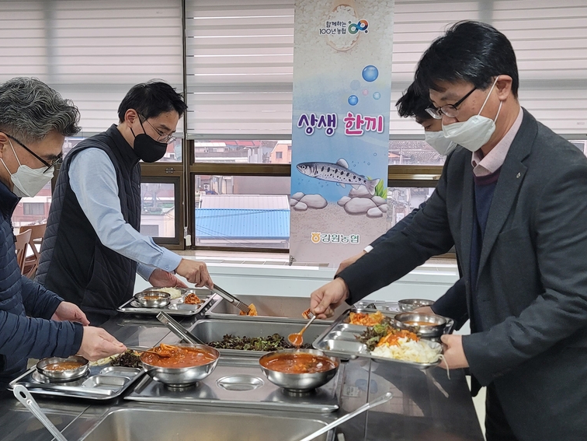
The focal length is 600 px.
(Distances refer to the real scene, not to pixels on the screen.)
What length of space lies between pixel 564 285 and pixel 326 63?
2939 millimetres

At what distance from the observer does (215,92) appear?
14.5ft

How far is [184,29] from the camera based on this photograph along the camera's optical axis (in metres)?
4.36

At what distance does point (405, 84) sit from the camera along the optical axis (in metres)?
4.32

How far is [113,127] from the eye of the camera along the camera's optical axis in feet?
7.66

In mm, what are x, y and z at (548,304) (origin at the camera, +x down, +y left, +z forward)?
(178, -541, 1316)

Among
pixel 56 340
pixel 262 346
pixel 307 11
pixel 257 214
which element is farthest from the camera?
pixel 257 214

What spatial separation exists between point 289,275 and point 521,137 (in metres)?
2.84

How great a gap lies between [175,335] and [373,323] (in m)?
0.67

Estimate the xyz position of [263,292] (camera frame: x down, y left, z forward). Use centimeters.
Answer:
(50, 21, 418)

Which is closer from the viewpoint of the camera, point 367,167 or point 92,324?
point 92,324

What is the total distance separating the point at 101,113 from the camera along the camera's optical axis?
450 centimetres

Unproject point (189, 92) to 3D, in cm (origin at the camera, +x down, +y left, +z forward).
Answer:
(-96, 77, 443)

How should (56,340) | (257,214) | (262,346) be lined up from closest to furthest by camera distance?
(56,340) → (262,346) → (257,214)

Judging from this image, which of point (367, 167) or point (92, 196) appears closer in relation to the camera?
point (92, 196)

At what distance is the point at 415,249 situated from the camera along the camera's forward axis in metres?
1.99

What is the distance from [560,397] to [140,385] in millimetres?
1027

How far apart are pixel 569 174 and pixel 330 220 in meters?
2.82

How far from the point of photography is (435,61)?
1.43 metres

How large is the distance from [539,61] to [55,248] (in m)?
3.46

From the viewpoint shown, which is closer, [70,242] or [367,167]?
[70,242]

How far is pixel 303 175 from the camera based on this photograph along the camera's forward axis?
410cm

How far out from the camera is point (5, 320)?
1351 millimetres
